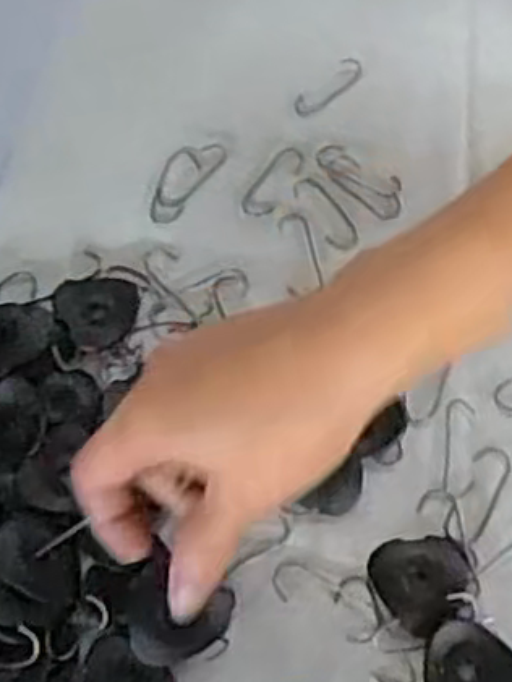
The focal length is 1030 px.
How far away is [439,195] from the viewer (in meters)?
0.46

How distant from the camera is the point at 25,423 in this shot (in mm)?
424

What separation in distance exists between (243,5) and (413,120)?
0.414ft

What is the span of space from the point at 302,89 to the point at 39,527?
0.24 meters

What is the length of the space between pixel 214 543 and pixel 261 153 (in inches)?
8.09

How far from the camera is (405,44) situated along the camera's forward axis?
0.51 metres

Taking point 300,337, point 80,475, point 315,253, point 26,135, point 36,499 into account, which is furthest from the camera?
point 26,135

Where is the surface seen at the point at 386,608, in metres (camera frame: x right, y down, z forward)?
(0.048, 0.098, 0.391)

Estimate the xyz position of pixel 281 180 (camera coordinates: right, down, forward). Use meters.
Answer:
(0.012, -0.075, 0.475)

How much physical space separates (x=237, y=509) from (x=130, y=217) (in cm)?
18.2

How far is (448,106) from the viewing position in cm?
48.3

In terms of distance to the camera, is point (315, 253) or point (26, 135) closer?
point (315, 253)

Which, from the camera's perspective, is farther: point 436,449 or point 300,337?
point 436,449

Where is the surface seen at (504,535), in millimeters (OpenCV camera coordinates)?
(95, 74, 402)

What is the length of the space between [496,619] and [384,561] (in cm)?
4.5

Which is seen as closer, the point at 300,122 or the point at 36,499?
the point at 36,499

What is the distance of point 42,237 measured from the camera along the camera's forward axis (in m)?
0.47

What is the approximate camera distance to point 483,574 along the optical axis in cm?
39.5

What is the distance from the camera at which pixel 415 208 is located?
461 millimetres

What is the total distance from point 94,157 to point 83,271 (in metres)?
0.07

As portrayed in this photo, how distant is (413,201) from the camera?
1.514 ft

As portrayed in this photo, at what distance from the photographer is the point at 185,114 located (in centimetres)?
49.5

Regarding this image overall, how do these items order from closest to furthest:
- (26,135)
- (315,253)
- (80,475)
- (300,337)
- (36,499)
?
(300,337)
(80,475)
(36,499)
(315,253)
(26,135)
